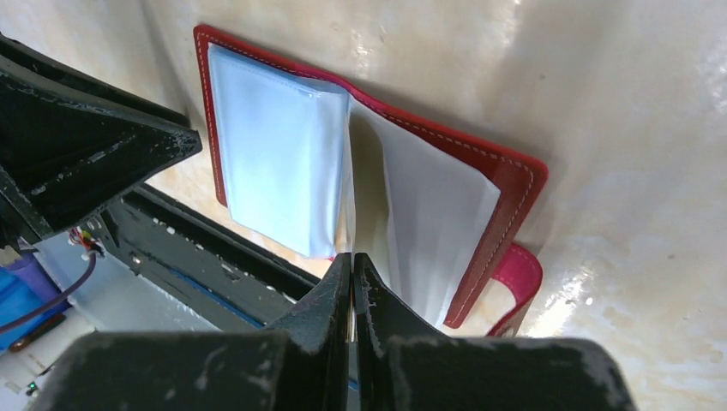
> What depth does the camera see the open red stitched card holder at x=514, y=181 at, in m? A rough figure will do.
0.12 m
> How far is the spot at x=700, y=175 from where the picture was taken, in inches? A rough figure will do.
4 in
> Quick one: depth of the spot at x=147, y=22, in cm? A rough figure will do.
18 cm
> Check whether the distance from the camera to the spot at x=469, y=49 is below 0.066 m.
no
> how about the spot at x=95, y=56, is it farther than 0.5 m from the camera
no
